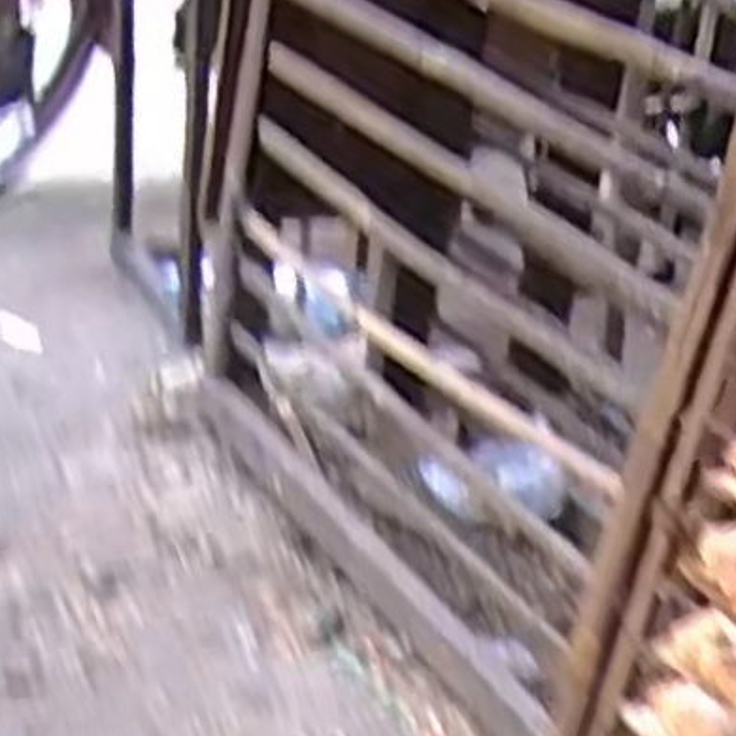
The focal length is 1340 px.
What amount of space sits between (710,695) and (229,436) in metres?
0.91

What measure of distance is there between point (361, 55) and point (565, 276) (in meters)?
0.55

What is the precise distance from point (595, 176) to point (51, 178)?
1.23 m

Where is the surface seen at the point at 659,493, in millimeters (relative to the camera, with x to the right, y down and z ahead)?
(253, 109, 1153)

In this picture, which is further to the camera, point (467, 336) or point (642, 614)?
point (467, 336)

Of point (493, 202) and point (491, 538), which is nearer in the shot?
point (491, 538)

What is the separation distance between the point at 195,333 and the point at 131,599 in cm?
76.5

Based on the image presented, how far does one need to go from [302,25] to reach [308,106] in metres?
0.18

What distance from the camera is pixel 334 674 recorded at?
1444mm

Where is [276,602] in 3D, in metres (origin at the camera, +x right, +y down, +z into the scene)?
(-0.109, 0.278, 1.571)

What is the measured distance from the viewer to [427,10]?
1.66 m

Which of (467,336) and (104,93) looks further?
(104,93)

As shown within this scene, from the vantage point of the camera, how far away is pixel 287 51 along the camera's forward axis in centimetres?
163.7

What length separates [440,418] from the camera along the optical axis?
1.80 metres

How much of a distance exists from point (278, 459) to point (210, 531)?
0.410 feet

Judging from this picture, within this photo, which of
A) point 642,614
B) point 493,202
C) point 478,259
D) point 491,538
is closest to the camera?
point 642,614

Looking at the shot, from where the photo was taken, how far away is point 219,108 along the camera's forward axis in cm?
194.6

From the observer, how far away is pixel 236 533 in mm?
1660

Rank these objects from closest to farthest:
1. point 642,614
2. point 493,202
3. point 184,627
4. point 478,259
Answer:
point 642,614 < point 184,627 < point 493,202 < point 478,259

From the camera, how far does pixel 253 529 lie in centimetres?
166.4

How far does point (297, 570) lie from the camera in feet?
5.26

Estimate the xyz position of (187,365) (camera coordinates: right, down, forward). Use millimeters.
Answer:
(-257, -3, 1908)

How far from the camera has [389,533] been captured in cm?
173.8
